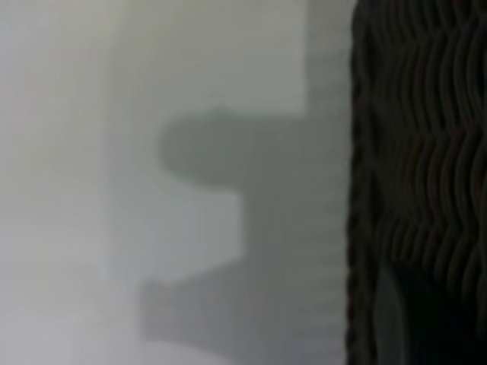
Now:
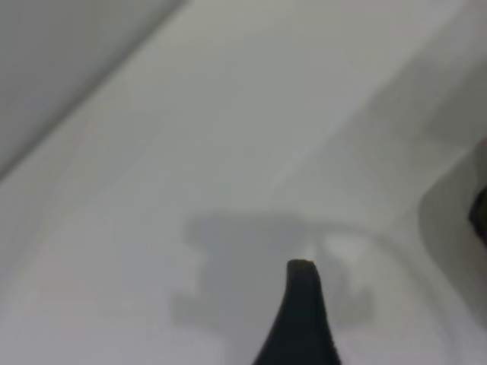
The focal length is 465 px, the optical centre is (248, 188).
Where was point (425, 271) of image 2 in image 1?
out of view
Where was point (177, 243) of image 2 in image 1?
[4, 188]
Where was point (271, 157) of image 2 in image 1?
[218, 96]
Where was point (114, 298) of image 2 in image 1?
out of view
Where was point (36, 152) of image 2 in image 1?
out of view
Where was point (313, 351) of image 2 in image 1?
on the gripper
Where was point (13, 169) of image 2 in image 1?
out of view
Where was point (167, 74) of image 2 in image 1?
out of view
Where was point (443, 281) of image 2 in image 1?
out of view
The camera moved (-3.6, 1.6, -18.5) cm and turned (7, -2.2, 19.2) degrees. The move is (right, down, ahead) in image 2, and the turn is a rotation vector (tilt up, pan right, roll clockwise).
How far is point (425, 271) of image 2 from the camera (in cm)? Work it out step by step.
Same point in image 1: out of view, so can't triangulate
Depth: about 39.6 cm
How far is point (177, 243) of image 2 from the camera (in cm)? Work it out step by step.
Same point in image 1: (4, 188)
Lens distortion: small
Without the rotation = (4, 188) rotated by (-7, 2.2, -19.2) degrees = (45, 321)
Disparity in x = 45 - 177 = -132 px
Pixels from centre = 45 - 248 = -203 px
Depth = (focal length * move right - pixels from centre * move ahead) / disparity = (465 * (-3.6) - (-203) * (-18.5)) / (-132) = (-1674 - 3755.5) / (-132) = -5429.5 / (-132) = 41.1 cm
